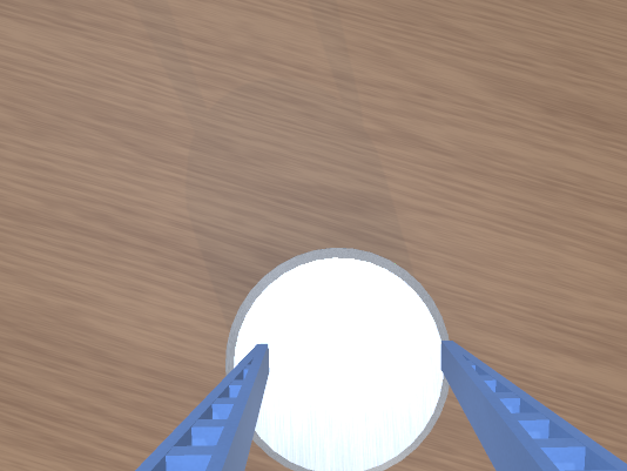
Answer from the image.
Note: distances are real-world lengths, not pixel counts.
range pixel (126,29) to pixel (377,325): 18.0 cm
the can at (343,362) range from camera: 16.2 cm
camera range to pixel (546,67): 20.4 cm
